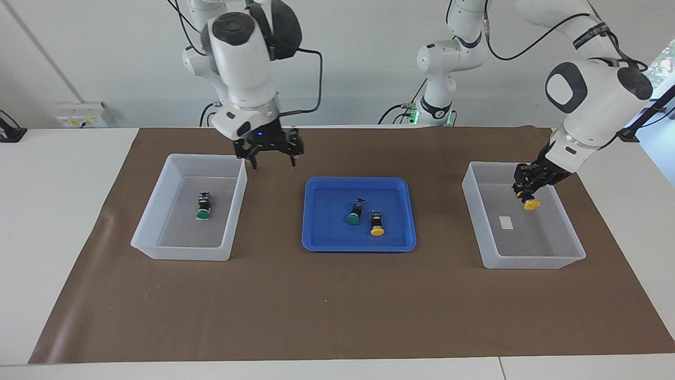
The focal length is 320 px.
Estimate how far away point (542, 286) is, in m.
0.90
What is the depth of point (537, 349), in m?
0.80
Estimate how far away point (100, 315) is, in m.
0.83
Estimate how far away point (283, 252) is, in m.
0.94
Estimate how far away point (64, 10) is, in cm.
143.3
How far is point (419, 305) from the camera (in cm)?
85.9
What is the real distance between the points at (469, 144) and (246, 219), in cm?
83.8
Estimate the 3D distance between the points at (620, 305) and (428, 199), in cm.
57.5
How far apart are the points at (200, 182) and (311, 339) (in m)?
0.62
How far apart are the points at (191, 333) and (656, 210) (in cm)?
146.7
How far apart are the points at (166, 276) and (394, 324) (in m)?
0.63
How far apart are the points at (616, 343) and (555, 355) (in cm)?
17.2
